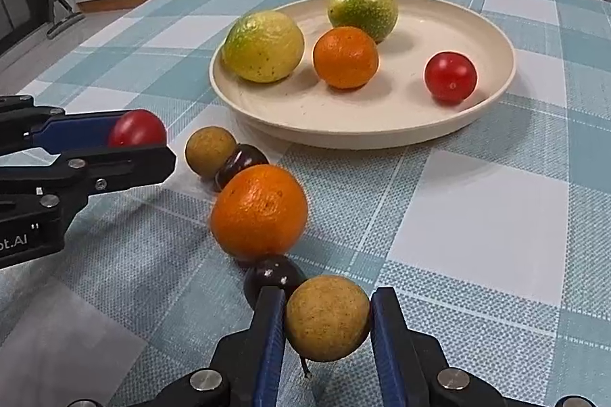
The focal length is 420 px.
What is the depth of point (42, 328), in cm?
15.8
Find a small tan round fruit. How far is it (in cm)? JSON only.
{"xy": [328, 325], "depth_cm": 10.6}
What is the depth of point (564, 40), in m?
0.298
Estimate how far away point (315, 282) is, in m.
0.115
